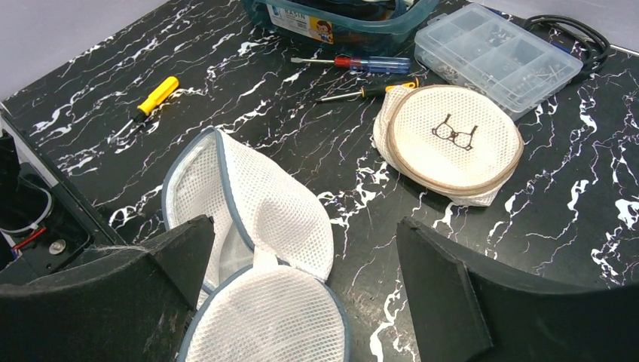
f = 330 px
Q: Is the laundry bag at (447, 137) closer to the right or left edge of the photo?
A: right
Q: If you had to point to where the laundry bag at (447, 137) isn't, would you point left or right of centre?
A: left
